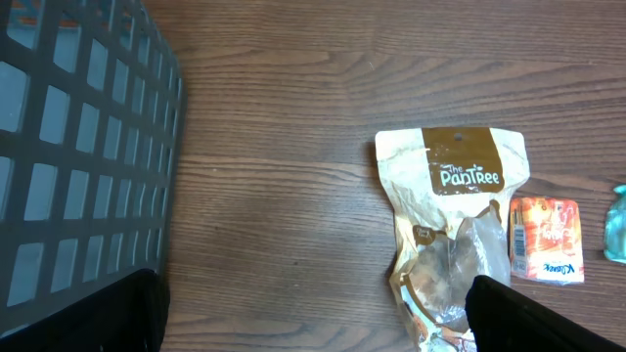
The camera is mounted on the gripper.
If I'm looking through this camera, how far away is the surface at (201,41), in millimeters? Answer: 352
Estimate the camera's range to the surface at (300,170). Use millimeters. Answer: 332
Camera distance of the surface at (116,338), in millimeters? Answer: 78
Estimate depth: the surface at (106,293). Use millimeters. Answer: 75
